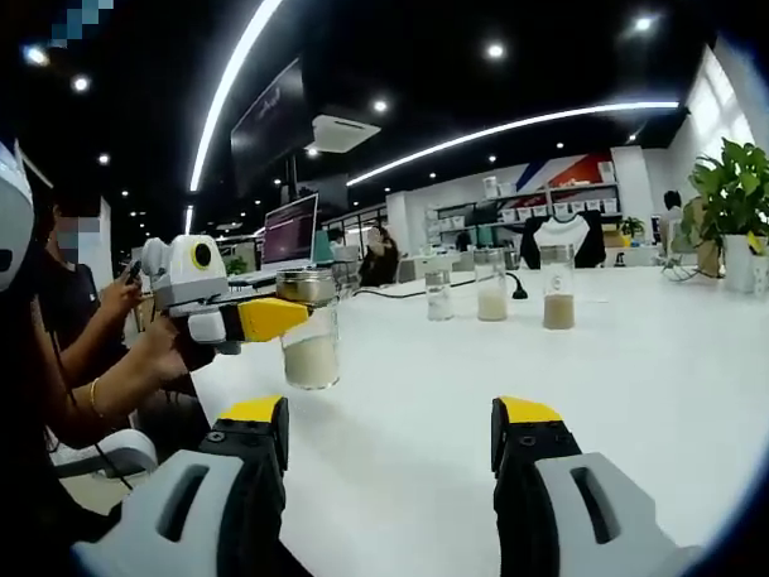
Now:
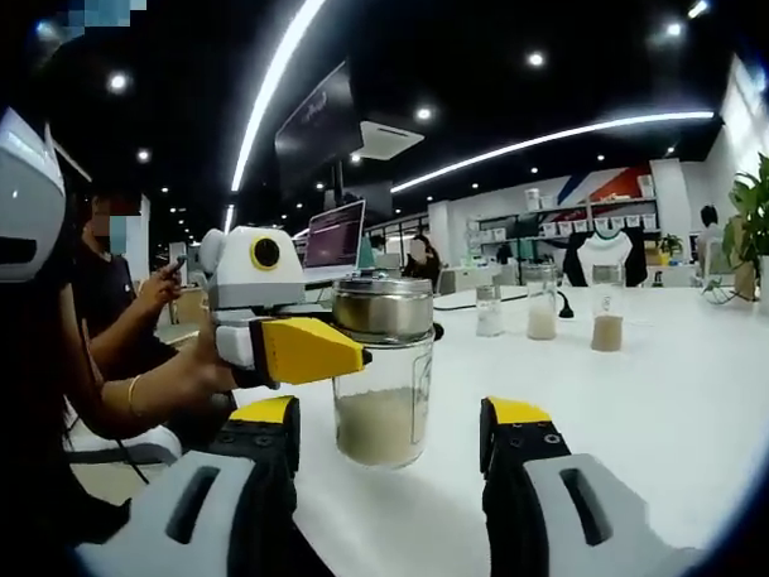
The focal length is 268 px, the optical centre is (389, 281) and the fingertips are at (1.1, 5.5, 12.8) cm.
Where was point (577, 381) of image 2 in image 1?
[526, 359]
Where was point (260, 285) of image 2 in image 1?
[200, 282]
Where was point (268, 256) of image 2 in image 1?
[205, 258]
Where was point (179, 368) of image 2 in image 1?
[131, 363]
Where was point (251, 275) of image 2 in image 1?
[193, 275]
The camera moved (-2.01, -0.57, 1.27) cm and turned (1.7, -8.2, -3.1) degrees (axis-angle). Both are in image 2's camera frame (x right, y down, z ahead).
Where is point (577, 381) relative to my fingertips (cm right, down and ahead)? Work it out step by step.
In image 1: (526, 359)
Lens distortion: too large to triangulate
Estimated depth ≈ 22.7 cm
Right of the camera ≈ 20.9 cm
Down from the camera ≈ 11.1 cm
Offset = (right, down, depth) − fingertips = (20.9, 11.1, 22.7) − (1.1, 5.5, 12.8) = (19.8, 5.6, 9.9) cm
If I closed now, would that point be between the fingertips? no
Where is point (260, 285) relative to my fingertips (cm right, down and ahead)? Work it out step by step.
In image 1: (200, 282)
Lens distortion: too large to triangulate
Estimated depth ≈ 18.0 cm
Right of the camera ≈ -9.4 cm
Down from the camera ≈ 0.3 cm
Offset = (right, down, depth) − fingertips = (-9.4, 0.3, 18.0) − (1.1, 5.5, 12.8) = (-10.5, -5.2, 5.2) cm
If I closed now, would that point be between the fingertips? no
